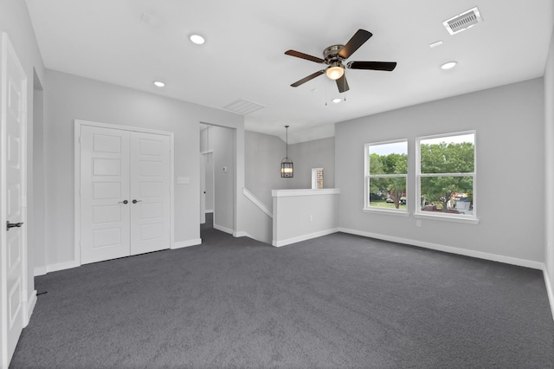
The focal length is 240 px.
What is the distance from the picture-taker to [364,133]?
5496 mm

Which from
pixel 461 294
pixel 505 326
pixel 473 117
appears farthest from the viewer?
pixel 473 117

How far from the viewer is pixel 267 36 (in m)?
2.54

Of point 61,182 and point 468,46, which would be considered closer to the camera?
point 468,46

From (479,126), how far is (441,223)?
5.85 ft

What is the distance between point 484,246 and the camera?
3891mm

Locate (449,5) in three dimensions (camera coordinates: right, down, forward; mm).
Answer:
(1519, -1573, 2082)

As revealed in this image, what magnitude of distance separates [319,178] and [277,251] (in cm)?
388

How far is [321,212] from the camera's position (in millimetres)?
5562

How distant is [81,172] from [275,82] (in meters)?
3.19

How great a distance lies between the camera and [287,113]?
5.34m

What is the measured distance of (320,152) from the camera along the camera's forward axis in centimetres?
747

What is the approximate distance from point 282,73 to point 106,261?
3.89 m

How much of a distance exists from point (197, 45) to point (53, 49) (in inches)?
69.3

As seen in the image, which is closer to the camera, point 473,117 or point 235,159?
point 473,117

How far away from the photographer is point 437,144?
176 inches

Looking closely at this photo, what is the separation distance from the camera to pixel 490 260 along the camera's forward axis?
12.5 ft

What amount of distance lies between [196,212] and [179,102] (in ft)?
6.97

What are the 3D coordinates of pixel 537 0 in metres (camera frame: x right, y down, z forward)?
(2.20, -1.55, 2.00)

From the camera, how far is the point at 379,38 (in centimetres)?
255

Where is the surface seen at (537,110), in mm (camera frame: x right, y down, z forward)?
(3770, -1073, 3430)

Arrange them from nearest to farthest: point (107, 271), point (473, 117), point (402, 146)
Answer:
point (107, 271) < point (473, 117) < point (402, 146)

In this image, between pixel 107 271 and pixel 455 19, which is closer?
pixel 455 19
